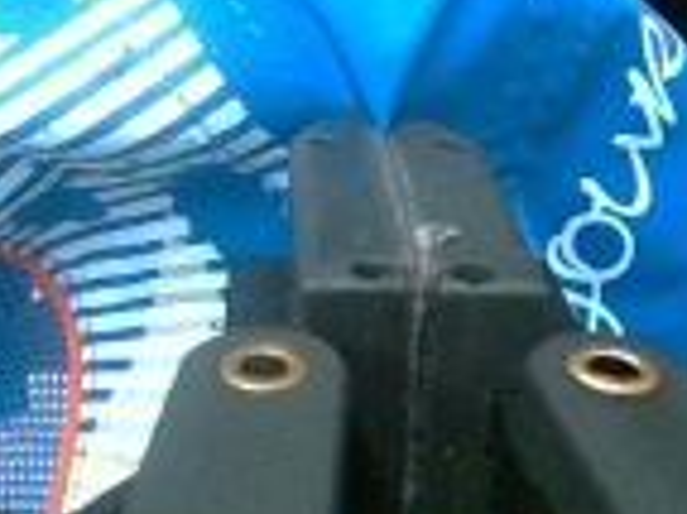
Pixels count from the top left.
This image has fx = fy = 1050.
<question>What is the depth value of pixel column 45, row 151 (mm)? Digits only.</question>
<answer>108</answer>
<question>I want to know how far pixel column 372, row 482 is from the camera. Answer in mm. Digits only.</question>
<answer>86</answer>
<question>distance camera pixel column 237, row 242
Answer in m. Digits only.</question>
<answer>0.13</answer>
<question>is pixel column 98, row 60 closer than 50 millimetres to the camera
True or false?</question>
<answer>false</answer>
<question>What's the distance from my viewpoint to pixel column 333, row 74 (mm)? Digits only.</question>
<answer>120</answer>
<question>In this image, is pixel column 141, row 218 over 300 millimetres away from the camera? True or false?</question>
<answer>false</answer>
